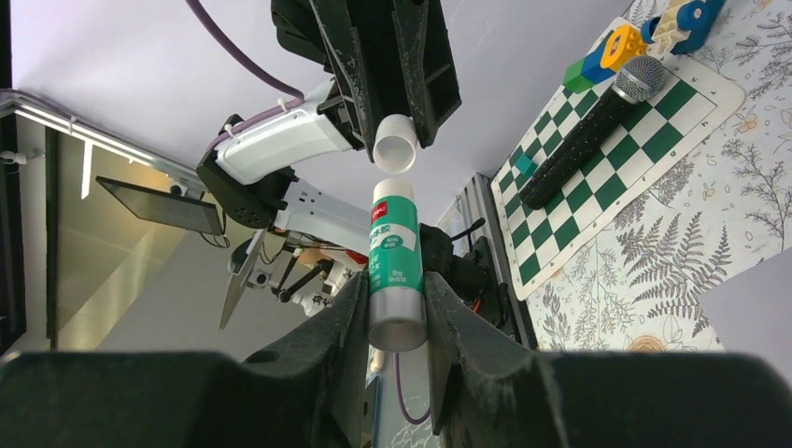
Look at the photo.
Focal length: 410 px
Question: I need the width of the green-and-white glue stick. Report lengths in millimetres. Roughly is fine. Just the number.
Answer: 19

Question: Is the cap or the green-and-white glue stick the nearer one?
Answer: green-and-white glue stick

Question: Please compute the straight-line distance between the green-and-white glue stick seen at (393,251) and the cap seen at (396,143). Report lengths in millimetres. Roughly is fine. Just the number.
Answer: 61

